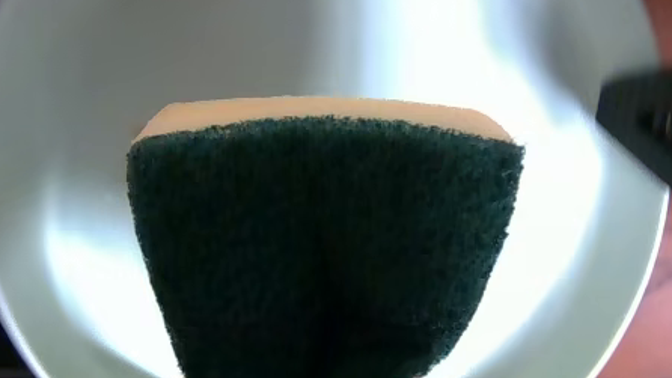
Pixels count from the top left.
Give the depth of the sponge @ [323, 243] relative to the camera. 72 millimeters
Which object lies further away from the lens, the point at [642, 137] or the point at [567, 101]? The point at [567, 101]
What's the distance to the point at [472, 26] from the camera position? 163 millimeters
